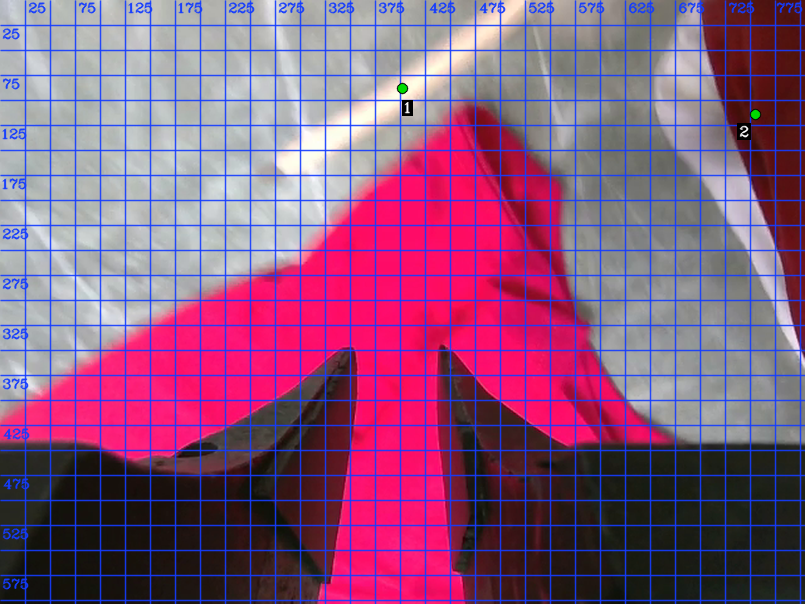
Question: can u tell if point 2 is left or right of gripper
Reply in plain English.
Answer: For point 2, it's right.

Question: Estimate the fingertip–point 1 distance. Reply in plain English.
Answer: approx 136 millimetres

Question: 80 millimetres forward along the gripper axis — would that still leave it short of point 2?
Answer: No.

